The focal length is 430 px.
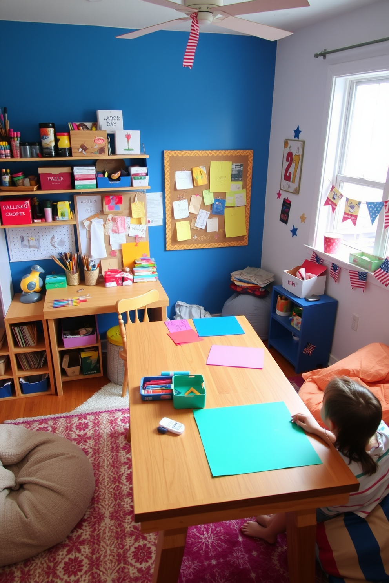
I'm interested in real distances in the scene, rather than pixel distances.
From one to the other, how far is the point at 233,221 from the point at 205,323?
1.66 metres

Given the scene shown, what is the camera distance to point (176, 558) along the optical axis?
1467mm

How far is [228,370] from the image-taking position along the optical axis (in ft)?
6.51

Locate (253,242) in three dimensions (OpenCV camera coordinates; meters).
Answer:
(0.55, -0.46, 4.00)

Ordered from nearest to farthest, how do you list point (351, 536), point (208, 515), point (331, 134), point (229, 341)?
point (208, 515), point (351, 536), point (229, 341), point (331, 134)

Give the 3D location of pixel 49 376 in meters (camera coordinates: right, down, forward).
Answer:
(-1.07, 0.63, 3.14)

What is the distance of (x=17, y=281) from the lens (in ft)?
11.1

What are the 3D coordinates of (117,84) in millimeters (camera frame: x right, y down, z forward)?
(-577, -1552, 3191)

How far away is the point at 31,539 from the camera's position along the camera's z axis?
74.4 inches

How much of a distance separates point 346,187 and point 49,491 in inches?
105

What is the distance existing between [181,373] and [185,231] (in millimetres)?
2061

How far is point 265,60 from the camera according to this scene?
349 cm

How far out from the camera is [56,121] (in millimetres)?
3152

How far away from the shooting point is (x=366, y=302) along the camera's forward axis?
9.17 feet

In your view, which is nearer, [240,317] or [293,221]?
[240,317]

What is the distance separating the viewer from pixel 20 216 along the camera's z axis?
3.04m

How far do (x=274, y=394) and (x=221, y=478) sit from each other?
526mm

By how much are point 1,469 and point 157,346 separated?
0.97 meters

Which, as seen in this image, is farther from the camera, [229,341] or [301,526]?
[229,341]

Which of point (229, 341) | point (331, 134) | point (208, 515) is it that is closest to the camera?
point (208, 515)

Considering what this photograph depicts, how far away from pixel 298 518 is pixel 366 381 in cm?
119

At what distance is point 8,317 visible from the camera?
9.47 ft
